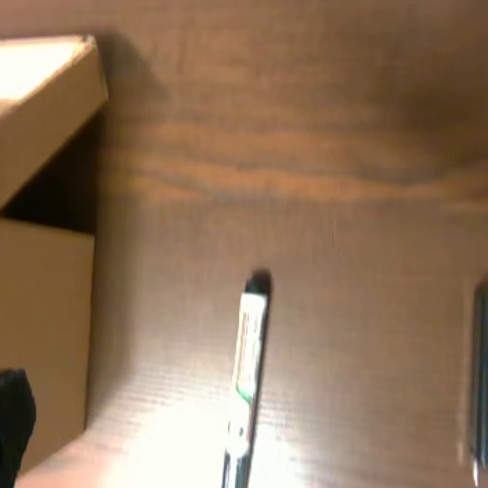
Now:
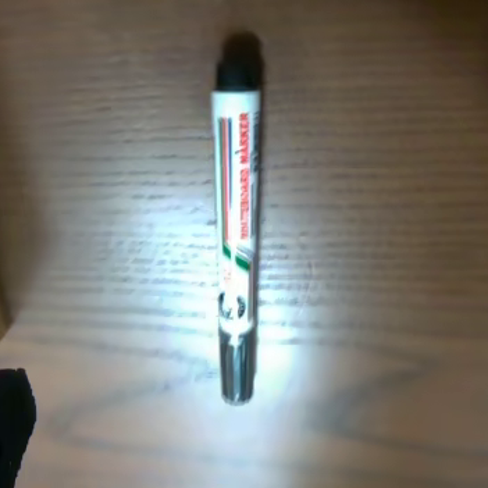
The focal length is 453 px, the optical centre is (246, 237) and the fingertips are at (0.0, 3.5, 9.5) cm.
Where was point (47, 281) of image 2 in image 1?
[119, 399]
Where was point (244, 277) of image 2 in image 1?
[245, 408]
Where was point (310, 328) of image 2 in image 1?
[288, 460]
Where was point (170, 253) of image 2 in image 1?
[201, 390]
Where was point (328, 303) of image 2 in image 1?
[301, 442]
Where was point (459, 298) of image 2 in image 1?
[392, 450]
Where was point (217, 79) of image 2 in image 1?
[245, 288]
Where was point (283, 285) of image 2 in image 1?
[271, 423]
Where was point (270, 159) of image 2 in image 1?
[271, 336]
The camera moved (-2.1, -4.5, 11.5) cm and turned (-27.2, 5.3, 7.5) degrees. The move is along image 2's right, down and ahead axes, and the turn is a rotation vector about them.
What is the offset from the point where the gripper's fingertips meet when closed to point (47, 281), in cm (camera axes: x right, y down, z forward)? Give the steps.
Match in image 1: (119, 399)
Lens distortion: small
Without the rotation = (119, 399) rotated by (27.2, -5.3, -7.5) degrees = (89, 196)
Shift in y = 196 - 281 = -85 px
Pixels from centre = 196 - 237 = -41 px
Depth = (focal length · move down - pixels from centre · move ahead) / shift = (453 · (-4.5) - (-41) · 11.5) / (-85) = (-2038.5 - (-471.5)) / (-85) = -1567 / (-85) = 18.4 cm
Right of the camera = (x - centre x) · depth / focal length = (47 - 246) · 18.4 / 453 = -8.1 cm
Down from the camera = (y - centre y) · depth / focal length = (281 - 237) · 18.4 / 453 = 1.8 cm
From the fingertips = (right, down, depth) - fingertips = (-8.1, 1.8, 18.4) - (0.0, 3.5, 9.5) = (-8.1, -1.7, 8.9) cm
Is that point where the fingertips would close? no
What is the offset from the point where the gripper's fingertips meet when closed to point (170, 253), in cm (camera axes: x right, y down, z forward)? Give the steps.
Match in image 1: (201, 390)
Lens distortion: small
Without the rotation = (201, 390) rotated by (27.2, -5.3, -7.5) degrees = (166, 177)
Shift in y = 177 - 253 = -76 px
Pixels from centre = 177 - 237 = -60 px
Depth = (focal length · move down - pixels from centre · move ahead) / shift = (453 · (-4.5) - (-60) · 11.5) / (-76) = (-2038.5 - (-690)) / (-76) = -1348.5 / (-76) = 17.7 cm
Right of the camera = (x - centre x) · depth / focal length = (170 - 246) · 17.7 / 453 = -3.0 cm
Down from the camera = (y - centre y) · depth / focal length = (253 - 237) · 17.7 / 453 = 0.6 cm
From the fingertips = (right, down, depth) - fingertips = (-3.0, 0.6, 17.7) - (0.0, 3.5, 9.5) = (-3.0, -2.9, 8.2) cm
Is that point where the fingertips would close? no
